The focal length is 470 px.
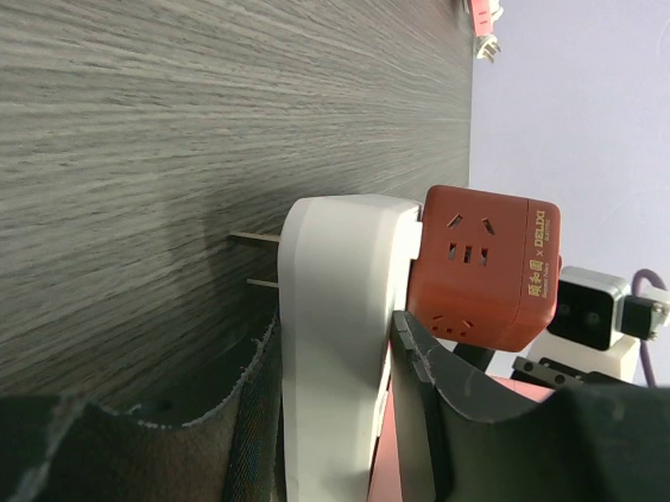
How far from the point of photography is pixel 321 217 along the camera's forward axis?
12.5 cm

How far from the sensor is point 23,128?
0.271 ft

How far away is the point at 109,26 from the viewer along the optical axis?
98 mm

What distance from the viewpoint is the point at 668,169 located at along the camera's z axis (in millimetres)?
587

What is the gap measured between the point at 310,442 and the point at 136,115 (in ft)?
0.357

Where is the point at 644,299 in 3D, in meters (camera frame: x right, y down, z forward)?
(0.179, 0.028, 0.260)

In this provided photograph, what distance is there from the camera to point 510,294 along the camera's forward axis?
0.585 feet

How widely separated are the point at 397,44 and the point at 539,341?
0.684 ft

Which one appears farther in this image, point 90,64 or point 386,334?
point 386,334

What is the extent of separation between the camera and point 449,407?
6.8cm

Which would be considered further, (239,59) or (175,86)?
(239,59)

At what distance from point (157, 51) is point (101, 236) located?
4.5 centimetres

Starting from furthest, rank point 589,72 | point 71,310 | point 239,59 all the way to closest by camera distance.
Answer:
point 589,72
point 239,59
point 71,310

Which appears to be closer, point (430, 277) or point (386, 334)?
point (386, 334)

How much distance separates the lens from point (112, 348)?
102mm

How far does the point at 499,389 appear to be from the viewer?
0.080 m

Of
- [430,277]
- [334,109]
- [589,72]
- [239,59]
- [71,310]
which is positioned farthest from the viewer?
[589,72]

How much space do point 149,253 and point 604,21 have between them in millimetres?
677

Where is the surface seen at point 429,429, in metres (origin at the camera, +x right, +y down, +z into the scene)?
(0.015, 0.029, 0.075)

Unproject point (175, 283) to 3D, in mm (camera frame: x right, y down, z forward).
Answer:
(-41, 8, 120)

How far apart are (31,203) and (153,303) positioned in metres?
0.037

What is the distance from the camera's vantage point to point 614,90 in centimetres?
59.2

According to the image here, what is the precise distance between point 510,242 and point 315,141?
0.089 metres
